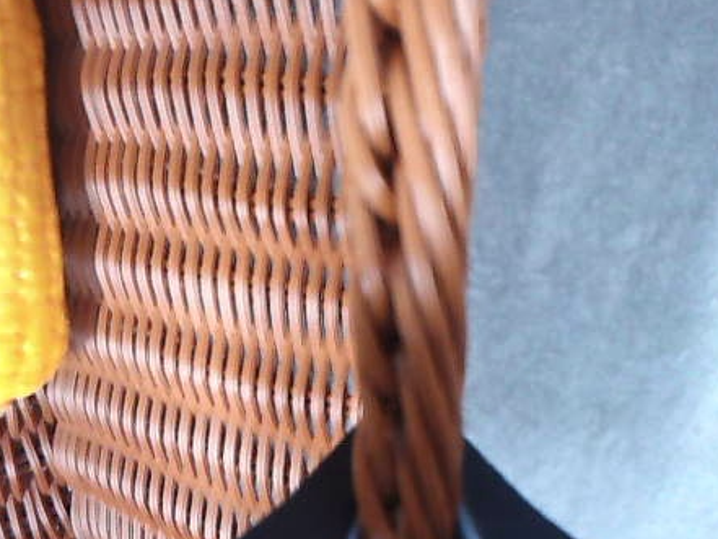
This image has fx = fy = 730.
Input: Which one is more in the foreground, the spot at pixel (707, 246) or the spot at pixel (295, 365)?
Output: The spot at pixel (295, 365)
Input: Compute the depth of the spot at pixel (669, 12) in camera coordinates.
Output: Approximately 0.212 m
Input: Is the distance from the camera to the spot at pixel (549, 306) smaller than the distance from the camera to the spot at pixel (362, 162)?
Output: No
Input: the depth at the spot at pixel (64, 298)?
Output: Approximately 0.223 m
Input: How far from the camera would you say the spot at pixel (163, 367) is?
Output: Approximately 0.211 m
